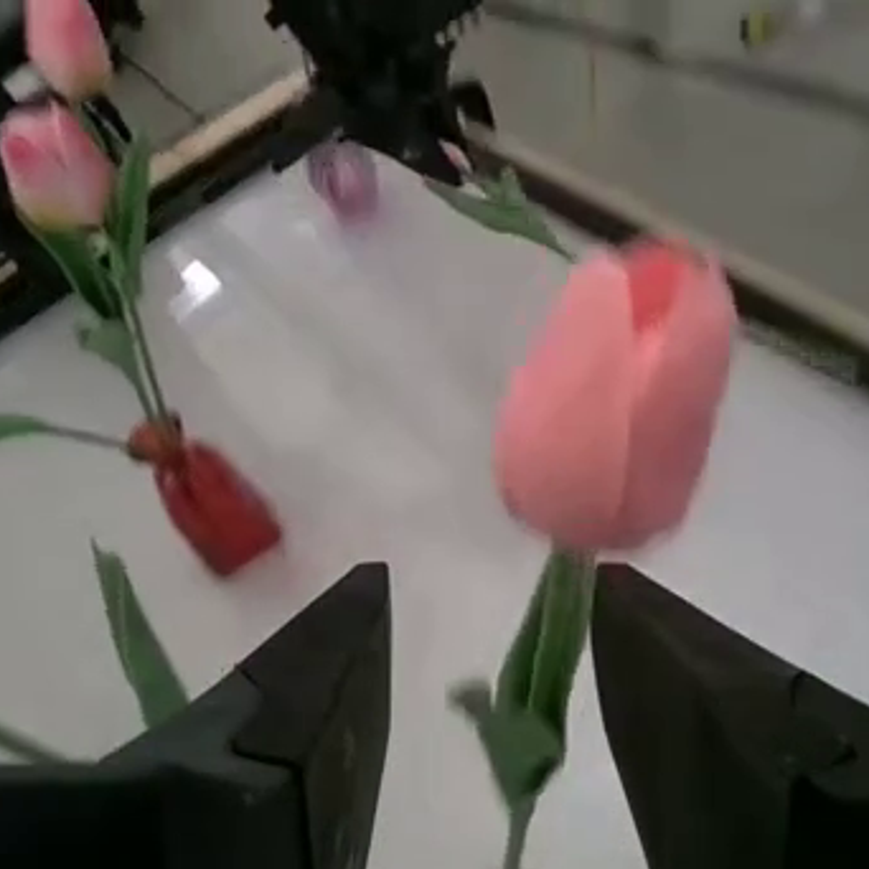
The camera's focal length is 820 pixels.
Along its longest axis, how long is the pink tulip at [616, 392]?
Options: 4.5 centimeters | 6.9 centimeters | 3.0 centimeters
4.5 centimeters
